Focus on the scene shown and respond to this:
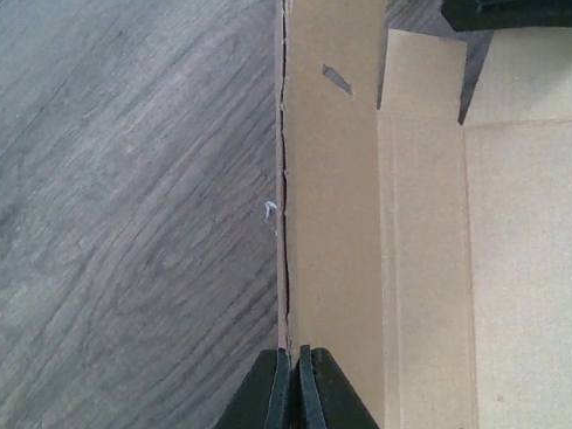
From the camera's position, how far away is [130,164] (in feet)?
1.104

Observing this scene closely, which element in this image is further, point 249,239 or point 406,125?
point 249,239

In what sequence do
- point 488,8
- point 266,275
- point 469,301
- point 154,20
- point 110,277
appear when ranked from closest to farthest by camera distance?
point 488,8 → point 469,301 → point 266,275 → point 110,277 → point 154,20

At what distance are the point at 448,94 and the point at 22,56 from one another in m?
0.369

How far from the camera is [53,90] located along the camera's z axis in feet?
1.246

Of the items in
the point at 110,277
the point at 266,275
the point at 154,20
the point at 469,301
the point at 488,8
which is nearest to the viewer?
the point at 488,8

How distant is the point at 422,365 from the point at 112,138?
0.271 m

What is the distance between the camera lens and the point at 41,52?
0.395m

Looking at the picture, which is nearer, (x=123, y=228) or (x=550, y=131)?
(x=550, y=131)

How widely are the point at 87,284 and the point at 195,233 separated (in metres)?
0.092

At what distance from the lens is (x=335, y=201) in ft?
0.526

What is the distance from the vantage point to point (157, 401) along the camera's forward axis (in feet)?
0.951

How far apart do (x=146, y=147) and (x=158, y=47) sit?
0.082 m

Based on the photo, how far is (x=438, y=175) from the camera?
215 mm

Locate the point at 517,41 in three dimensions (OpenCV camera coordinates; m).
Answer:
(0.117, -0.087, 0.226)

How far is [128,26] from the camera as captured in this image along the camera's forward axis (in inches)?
14.45

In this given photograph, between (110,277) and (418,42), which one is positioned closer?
(418,42)

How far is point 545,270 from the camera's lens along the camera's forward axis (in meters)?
0.205

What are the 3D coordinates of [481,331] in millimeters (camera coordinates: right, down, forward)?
(90, 54, 209)

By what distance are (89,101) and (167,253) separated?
0.149 metres

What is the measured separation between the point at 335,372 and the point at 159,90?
0.307 m

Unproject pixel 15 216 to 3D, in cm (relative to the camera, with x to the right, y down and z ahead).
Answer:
(-21.4, 0.2, 36.3)

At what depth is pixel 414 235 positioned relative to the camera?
208 millimetres
